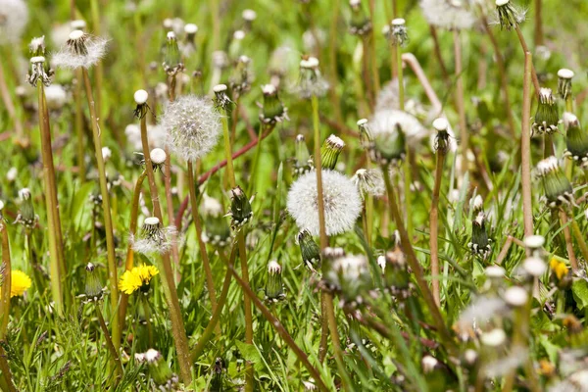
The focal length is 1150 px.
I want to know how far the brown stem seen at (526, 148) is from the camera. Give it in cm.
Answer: 69.2 centimetres
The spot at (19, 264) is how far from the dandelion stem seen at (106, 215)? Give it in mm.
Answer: 189 millimetres
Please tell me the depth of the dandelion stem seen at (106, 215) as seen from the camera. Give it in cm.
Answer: 71.2 centimetres
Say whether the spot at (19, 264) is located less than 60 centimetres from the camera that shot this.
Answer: nope
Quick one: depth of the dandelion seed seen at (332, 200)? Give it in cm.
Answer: 69.1 centimetres
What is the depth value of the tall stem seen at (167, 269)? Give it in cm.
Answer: 67.6 centimetres
